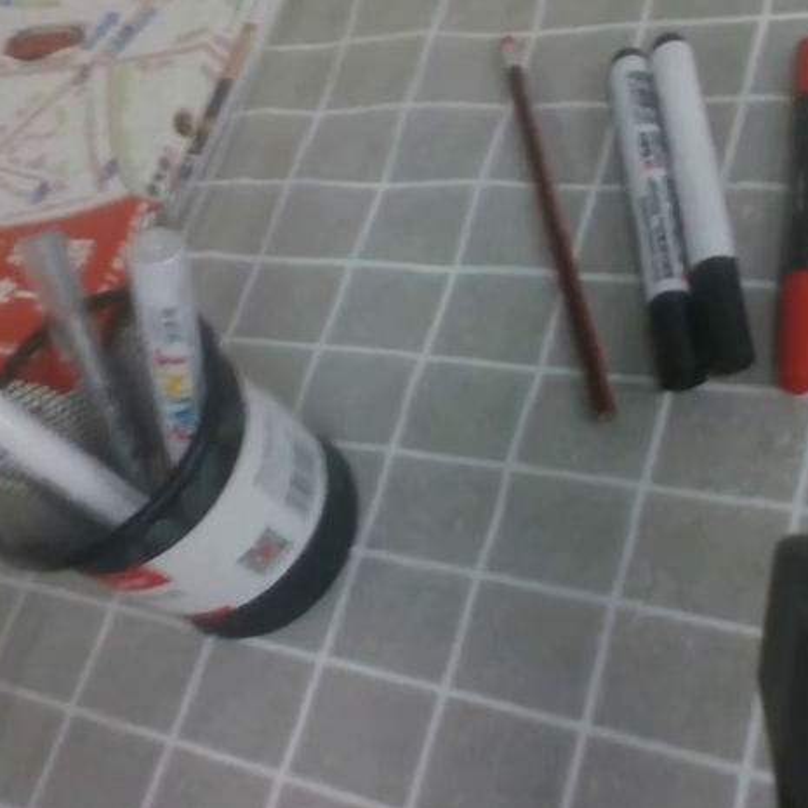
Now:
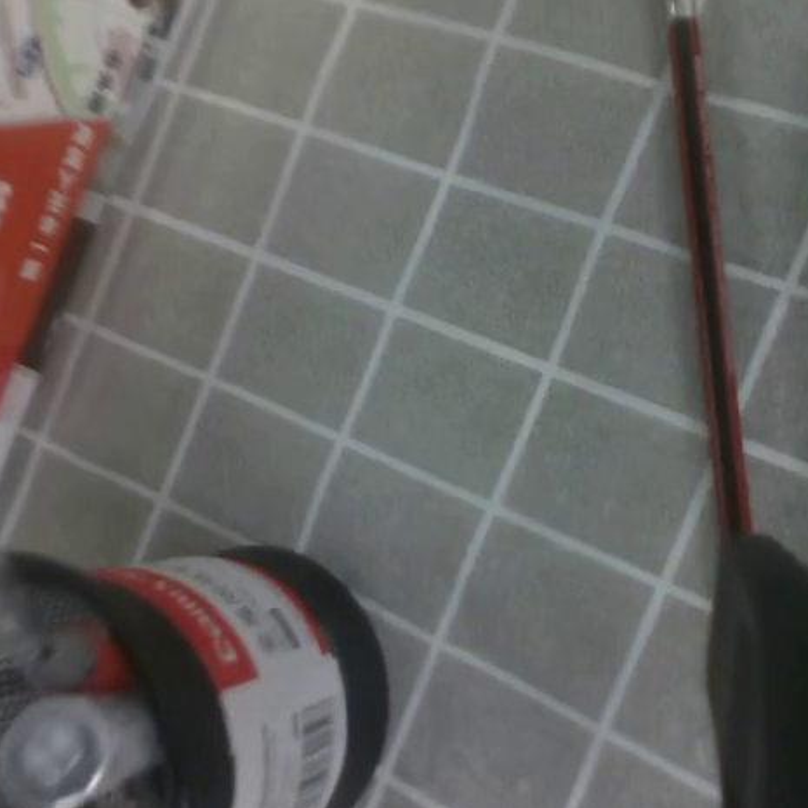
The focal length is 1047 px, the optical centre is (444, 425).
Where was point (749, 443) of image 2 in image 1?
[583, 274]
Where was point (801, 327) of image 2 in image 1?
[606, 204]
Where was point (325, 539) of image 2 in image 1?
[311, 411]
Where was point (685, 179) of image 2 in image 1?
[525, 144]
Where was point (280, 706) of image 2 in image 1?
[275, 412]
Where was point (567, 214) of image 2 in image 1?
[457, 183]
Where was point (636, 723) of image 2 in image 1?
[531, 454]
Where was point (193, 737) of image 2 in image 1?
[216, 370]
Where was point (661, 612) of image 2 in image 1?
[540, 385]
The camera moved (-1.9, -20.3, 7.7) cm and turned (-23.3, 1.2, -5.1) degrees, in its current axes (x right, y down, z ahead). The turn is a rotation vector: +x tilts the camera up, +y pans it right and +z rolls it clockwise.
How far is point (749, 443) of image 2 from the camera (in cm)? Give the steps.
Match in image 1: (583, 274)
Lens distortion: small
With the camera's turn undone = (583, 274) rotated by (23.3, -1.2, 5.1) degrees = (617, -200)
Parallax in y = -200 − 443 = -643 px
Pixels from centre = -200 − 425 = -625 px
Depth = (focal length × move down − pixels from centre × move ahead) / parallax = (1047 × (-20.3) − (-625) × 7.7) / (-643) = (-21254.1 − (-4812.5)) / (-643) = -16441.6 / (-643) = 25.6 cm
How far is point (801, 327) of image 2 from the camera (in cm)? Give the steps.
Match in image 1: (606, 204)
Lens distortion: small
With the camera's turn undone = (606, 204) rotated by (23.3, -1.2, 5.1) degrees = (657, -292)
Parallax in y = -292 − 327 = -619 px
Pixels from centre = -292 − 425 = -717 px
Depth = (focal length × move down − pixels from centre × move ahead) / parallax = (1047 × (-20.3) − (-717) × 7.7) / (-619) = (-21254.1 − (-5520.9)) / (-619) = -15733.2 / (-619) = 25.4 cm
